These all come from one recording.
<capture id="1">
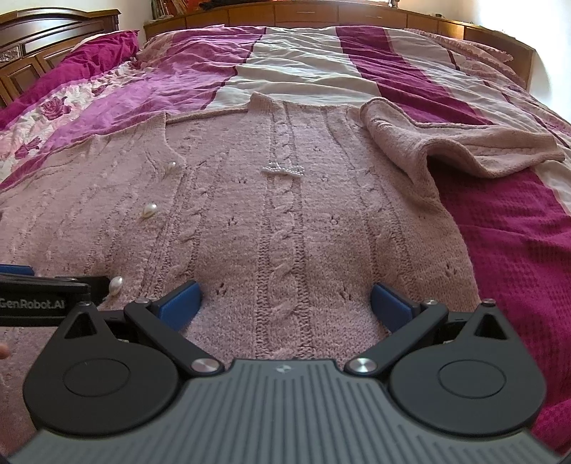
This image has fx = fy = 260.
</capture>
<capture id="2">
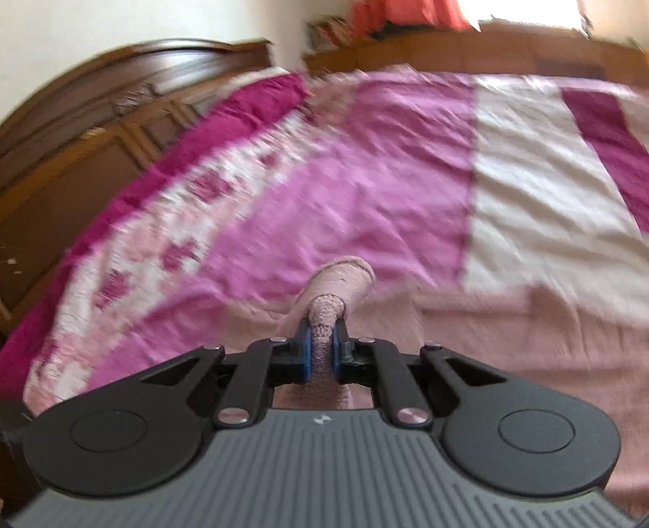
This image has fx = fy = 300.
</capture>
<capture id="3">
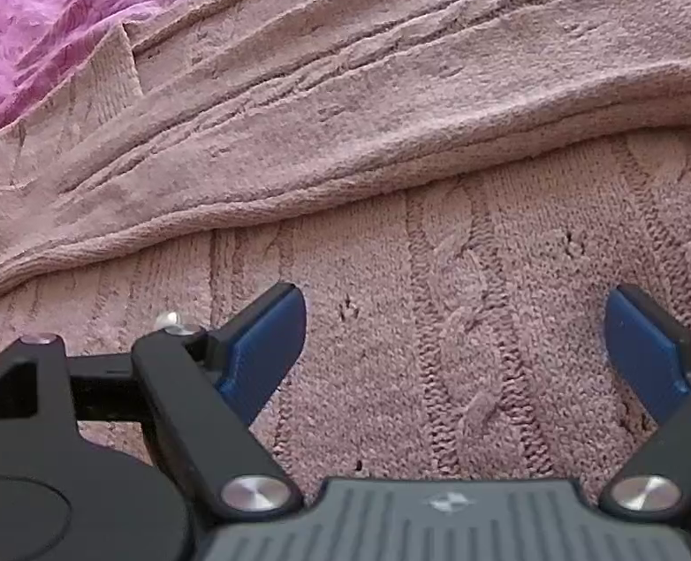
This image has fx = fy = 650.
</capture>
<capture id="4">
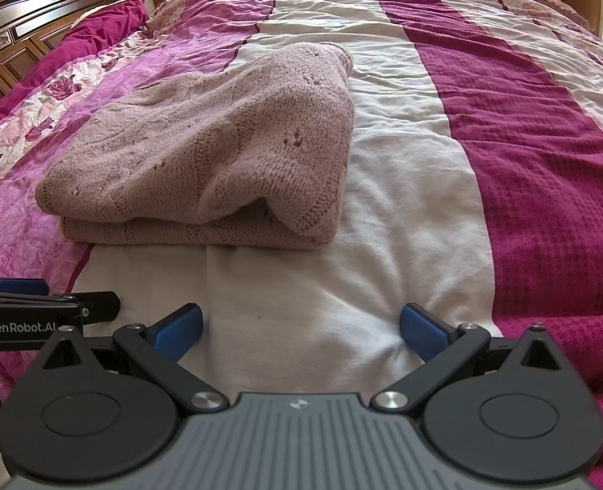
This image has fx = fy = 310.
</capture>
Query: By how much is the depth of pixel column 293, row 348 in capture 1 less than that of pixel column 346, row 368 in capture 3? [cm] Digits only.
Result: 7.3
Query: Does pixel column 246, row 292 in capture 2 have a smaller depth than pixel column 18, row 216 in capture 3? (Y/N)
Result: N.
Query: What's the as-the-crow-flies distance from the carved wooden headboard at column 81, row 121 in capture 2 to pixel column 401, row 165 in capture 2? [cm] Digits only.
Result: 108.9
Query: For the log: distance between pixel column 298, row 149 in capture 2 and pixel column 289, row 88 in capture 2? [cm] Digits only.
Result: 43.7
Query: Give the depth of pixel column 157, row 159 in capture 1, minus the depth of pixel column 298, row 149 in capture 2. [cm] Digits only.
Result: -56.9
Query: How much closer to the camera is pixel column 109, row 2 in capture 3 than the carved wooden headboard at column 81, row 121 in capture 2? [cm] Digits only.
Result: 29.4
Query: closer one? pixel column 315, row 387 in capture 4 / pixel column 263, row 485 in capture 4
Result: pixel column 263, row 485 in capture 4
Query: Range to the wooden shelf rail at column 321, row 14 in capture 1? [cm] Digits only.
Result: 170.2
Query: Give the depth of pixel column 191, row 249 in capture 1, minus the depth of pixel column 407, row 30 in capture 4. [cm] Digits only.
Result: -22.8
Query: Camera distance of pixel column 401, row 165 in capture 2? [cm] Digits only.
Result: 58.8
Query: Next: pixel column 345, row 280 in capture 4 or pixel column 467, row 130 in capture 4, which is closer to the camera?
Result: pixel column 345, row 280 in capture 4
